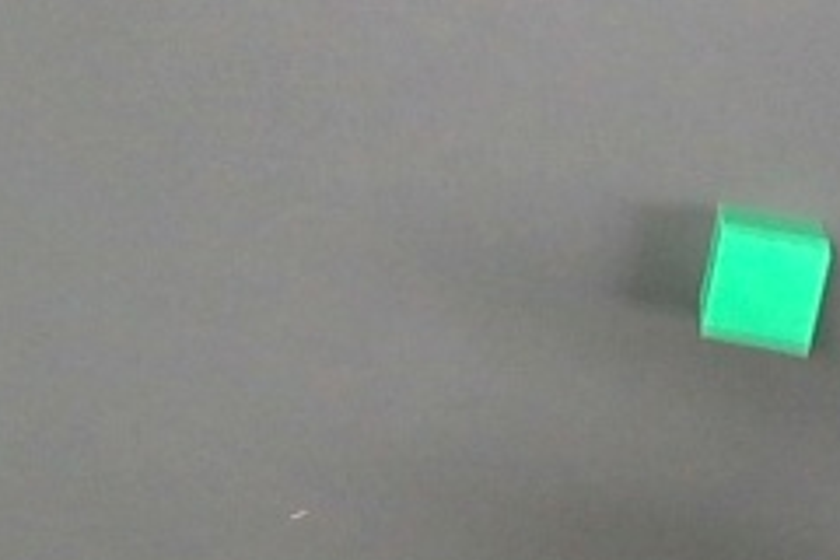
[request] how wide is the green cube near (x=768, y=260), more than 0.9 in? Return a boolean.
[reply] true
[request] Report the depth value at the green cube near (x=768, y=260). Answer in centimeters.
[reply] 44.6
